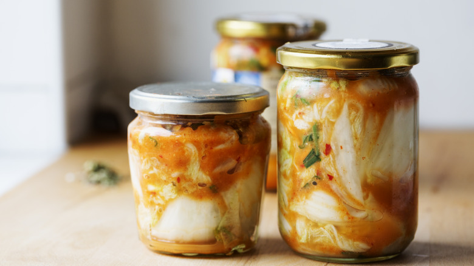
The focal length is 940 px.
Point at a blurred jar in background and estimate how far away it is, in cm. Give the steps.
Pixel: (259, 57)
Edges: (261, 13), (267, 188)
Span in pixels = sqrt((267 - 261)^2 + (188 - 13)^2) = 175 px
True span: about 13.6 cm
Depth = focal length * true span / span in pixels = 940 * 13.6 / 175 = 73.1 cm
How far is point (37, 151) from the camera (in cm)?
90.0
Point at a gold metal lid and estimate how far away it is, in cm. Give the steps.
Pixel: (347, 54)
Edges: (276, 54), (417, 54)
Span in pixels = 417 - 276 = 141 px
True span: about 8.4 cm
Depth = focal length * true span / span in pixels = 940 * 8.4 / 141 = 56.0 cm
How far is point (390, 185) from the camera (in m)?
0.571
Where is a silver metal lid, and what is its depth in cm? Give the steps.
Pixel: (199, 98)
Edges: (130, 98), (268, 99)
Span in pixels = sqrt((268 - 130)^2 + (99 - 98)^2) = 138 px
True span: about 8.4 cm
Depth = focal length * true span / span in pixels = 940 * 8.4 / 138 = 57.2 cm
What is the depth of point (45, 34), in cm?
87.5
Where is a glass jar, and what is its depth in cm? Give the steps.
Pixel: (348, 149)
Edges: (348, 39), (348, 262)
Span in pixels = 262 - 39 = 223 px
True span: about 13.4 cm
Depth = focal length * true span / span in pixels = 940 * 13.4 / 223 = 56.5 cm
